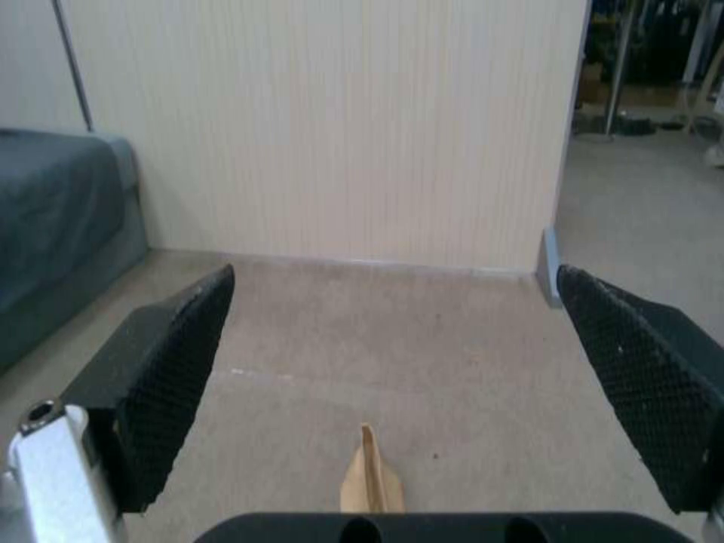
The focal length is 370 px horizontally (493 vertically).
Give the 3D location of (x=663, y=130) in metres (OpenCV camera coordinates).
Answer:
(2.114, -0.751, 2.550)

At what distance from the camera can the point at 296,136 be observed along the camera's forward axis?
3.354 feet

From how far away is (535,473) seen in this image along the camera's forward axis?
60.0 cm

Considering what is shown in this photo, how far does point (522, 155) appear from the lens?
954mm

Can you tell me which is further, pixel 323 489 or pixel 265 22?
pixel 265 22

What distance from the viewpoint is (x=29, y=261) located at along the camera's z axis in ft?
2.591

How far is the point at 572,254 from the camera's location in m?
1.163

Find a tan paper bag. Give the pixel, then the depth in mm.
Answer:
[370, 476], 558 mm

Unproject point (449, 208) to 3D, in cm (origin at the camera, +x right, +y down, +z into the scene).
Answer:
(24.5, -13.7, 103.9)

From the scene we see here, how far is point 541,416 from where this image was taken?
2.261 feet

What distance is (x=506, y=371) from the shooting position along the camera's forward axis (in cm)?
78.4

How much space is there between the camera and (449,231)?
1065mm

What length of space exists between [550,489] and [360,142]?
74.1 centimetres

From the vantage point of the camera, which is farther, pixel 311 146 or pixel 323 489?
pixel 311 146

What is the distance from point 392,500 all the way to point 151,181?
1035mm

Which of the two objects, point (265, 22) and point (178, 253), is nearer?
point (265, 22)

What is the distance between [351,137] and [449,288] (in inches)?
16.39
